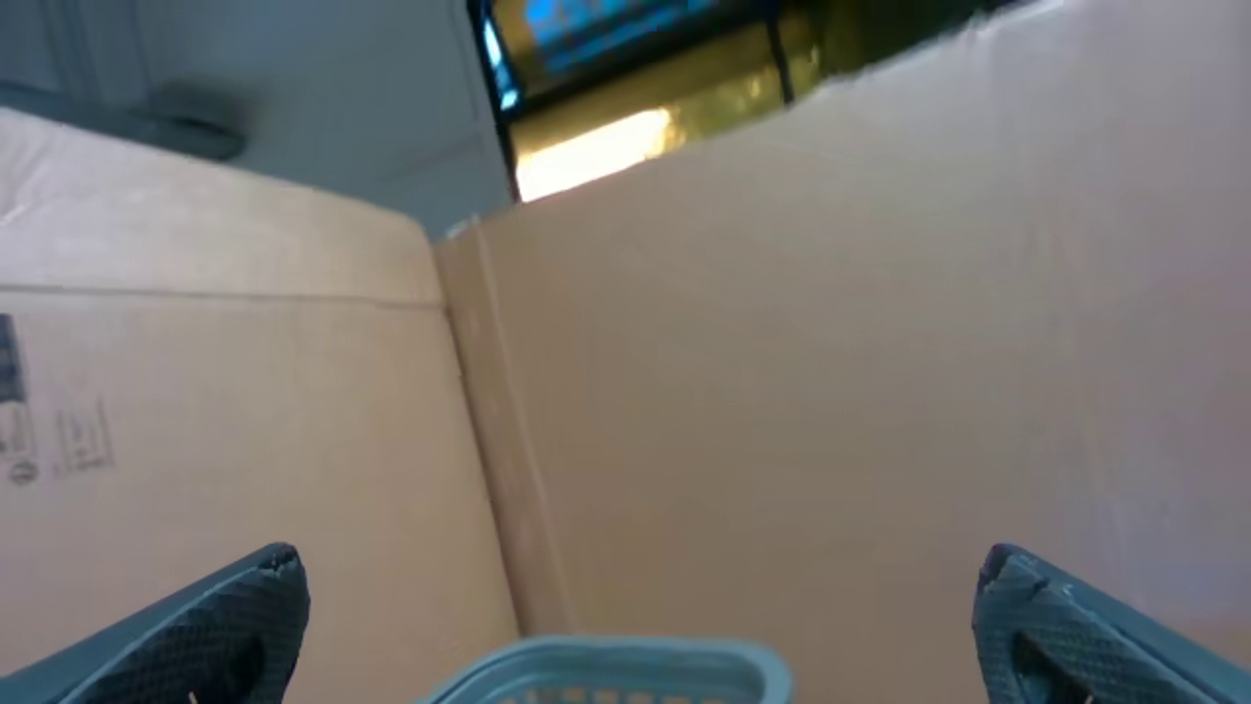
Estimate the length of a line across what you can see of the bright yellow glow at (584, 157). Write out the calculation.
True span: about 70.9 cm
Opposite edges: (518, 182), (665, 128)
Apparent span = sqrt((665 - 518)^2 + (182 - 128)^2) = 157 px
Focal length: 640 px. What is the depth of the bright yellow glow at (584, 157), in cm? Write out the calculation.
Distance from the camera = focal length * true span / apparent span = 640 * 70.9 / 157 = 289.0 cm
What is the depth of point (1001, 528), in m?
0.678
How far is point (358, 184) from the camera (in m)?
3.045
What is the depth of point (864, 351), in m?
0.719
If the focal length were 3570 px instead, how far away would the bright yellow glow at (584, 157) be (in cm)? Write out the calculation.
Distance from the camera = focal length * true span / apparent span = 3570 * 70.9 / 157 = 1612.2 cm
